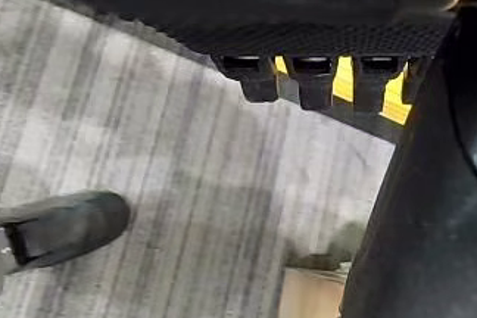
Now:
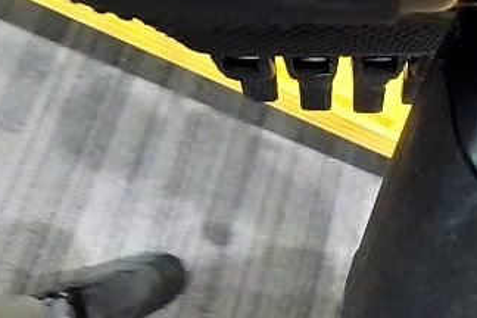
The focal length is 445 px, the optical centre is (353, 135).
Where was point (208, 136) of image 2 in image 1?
[147, 73]
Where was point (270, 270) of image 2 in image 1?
[217, 208]
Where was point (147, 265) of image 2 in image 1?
[89, 203]
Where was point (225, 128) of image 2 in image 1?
[166, 66]
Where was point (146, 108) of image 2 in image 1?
[78, 42]
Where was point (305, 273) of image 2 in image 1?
[254, 211]
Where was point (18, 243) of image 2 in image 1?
out of view
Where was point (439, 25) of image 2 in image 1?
on the gripper
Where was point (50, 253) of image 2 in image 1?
out of view
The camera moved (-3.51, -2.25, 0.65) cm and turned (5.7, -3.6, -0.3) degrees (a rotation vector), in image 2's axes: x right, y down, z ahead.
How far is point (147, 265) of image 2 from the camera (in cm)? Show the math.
Match in image 1: (89, 203)
Lens distortion: small
Corrected for the turn = (89, 203) rotated by (-5.7, 3.6, 0.3) degrees = (120, 245)
Shift in x = 120 − 147 = -27 px
Pixels from centre = 120 − 353 = -233 px
Depth = (focal length × move right − pixels from centre × move ahead) / shift = (445 × (-3.51) − (-233) × 0.65) / (-27) = (-1561.95 − (-151.45)) / (-27) = -1410.5 / (-27) = 52.2 cm
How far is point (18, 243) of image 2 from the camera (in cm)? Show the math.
Match in image 1: out of view, so can't triangulate
Estimated depth ≈ 48.8 cm
